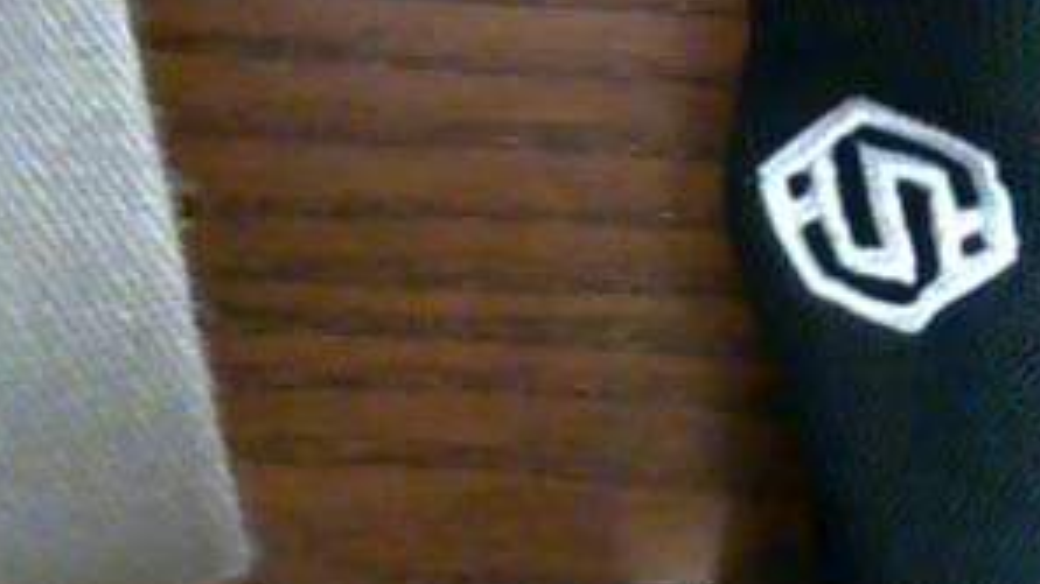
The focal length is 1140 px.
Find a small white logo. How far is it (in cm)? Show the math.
Location: (880, 194)
Endpoints: (823, 116), (953, 298)
Span in pixels = sqrt((953 - 823)^2 + (298 - 116)^2) = 224 px
Actual span: about 1.7 cm
Depth = focal length * actual span / span in pixels = 1140 * 1.7 / 224 = 8.7 cm
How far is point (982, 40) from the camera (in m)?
0.082
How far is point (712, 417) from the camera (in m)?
0.100
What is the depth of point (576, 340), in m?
0.098
